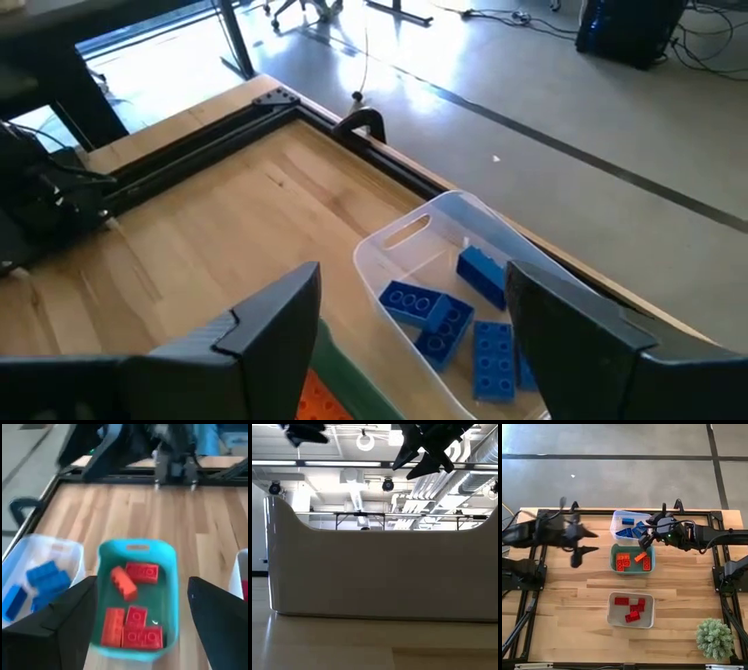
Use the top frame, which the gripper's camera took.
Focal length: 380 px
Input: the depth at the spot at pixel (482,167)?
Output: The spot at pixel (482,167) is at a depth of 1806 mm.
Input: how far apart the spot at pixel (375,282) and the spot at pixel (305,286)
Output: The actual distance between the spot at pixel (375,282) and the spot at pixel (305,286) is close to 329 mm.
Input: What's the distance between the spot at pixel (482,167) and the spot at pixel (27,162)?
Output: A string stretched from the spot at pixel (482,167) to the spot at pixel (27,162) would measure 1650 mm.
